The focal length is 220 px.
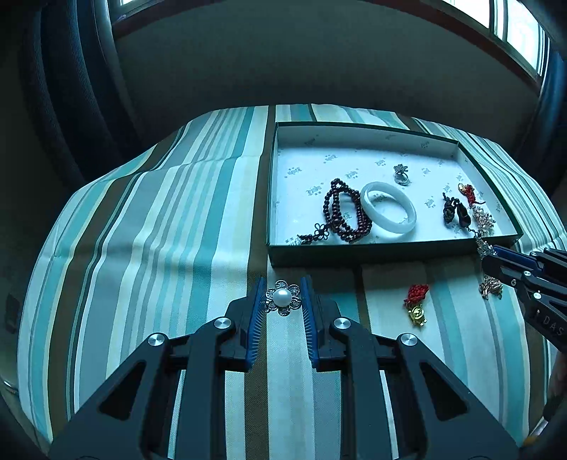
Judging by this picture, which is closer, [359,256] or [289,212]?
[359,256]

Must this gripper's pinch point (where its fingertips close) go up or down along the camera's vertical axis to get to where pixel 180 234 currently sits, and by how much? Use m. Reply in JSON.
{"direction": "up", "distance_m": 0.029}

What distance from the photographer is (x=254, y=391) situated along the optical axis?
0.415 feet

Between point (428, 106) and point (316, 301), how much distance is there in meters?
0.91

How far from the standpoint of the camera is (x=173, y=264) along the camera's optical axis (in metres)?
0.19

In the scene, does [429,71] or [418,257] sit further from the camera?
[429,71]

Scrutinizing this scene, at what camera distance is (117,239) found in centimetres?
21.1

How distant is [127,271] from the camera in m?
0.19

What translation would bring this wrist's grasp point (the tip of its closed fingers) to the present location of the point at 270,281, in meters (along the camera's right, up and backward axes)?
(-0.010, -0.009, -0.050)

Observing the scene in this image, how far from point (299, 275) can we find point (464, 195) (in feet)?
0.91

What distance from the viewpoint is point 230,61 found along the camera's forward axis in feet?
1.71

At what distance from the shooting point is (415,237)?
7.92 inches

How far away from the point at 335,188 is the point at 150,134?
2.689 feet

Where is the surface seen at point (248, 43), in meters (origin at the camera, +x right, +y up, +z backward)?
(-0.105, 0.565, -0.477)

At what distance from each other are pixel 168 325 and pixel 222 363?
0.13 m

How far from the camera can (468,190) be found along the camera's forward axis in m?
0.23

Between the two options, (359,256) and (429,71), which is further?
(429,71)

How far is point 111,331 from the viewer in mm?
146

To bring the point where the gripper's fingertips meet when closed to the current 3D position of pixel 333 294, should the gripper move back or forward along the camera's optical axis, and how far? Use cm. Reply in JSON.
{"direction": "forward", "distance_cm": 4.2}

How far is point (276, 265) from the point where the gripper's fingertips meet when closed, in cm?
5.5

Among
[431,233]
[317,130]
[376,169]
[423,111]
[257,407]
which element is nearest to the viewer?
[257,407]

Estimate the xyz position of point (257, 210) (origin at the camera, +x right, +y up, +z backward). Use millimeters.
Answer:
(-28, 21, -233)

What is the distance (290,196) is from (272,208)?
0.04 m

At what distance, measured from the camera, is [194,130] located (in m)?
0.41

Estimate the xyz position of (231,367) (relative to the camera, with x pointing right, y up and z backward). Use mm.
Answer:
(-18, -49, -64)

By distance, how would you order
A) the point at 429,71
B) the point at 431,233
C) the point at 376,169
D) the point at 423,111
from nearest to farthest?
the point at 431,233 → the point at 376,169 → the point at 429,71 → the point at 423,111

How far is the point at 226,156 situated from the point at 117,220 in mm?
193
